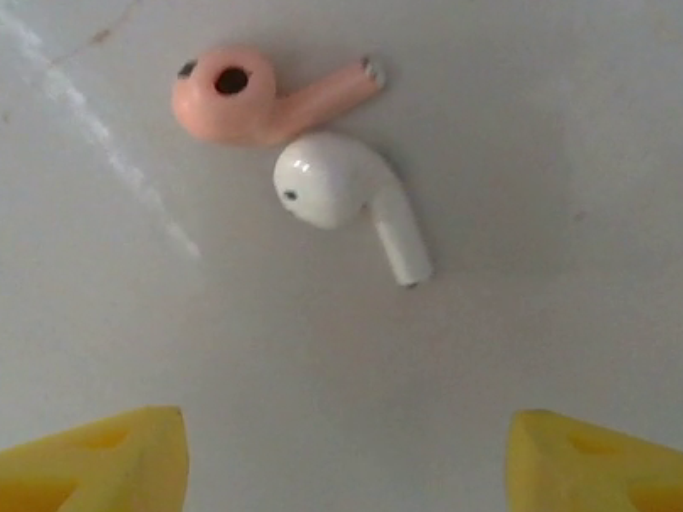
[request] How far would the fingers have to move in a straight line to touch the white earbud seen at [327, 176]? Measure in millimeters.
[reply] 40 millimeters
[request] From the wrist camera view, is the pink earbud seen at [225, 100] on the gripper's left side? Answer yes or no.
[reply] Yes
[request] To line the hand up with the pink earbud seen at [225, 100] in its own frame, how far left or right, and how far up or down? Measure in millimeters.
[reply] Left: 17 millimeters; up: 43 millimeters
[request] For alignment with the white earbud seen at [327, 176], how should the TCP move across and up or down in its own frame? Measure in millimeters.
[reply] Left: 3 millimeters; up: 28 millimeters
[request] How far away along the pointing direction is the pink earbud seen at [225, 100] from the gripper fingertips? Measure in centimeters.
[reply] 2.0 centimeters
